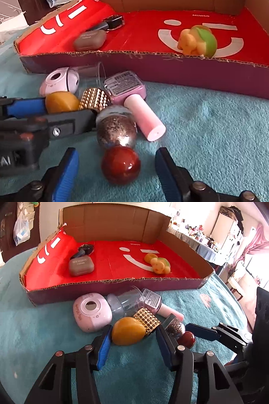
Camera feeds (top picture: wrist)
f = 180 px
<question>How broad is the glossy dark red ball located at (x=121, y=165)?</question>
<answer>25 mm</answer>
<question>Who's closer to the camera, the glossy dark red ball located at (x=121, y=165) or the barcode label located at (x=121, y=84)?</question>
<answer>The glossy dark red ball</answer>
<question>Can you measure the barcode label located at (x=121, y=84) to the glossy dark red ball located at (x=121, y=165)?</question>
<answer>84 mm</answer>
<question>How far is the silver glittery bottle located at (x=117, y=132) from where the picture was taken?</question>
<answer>114 mm</answer>
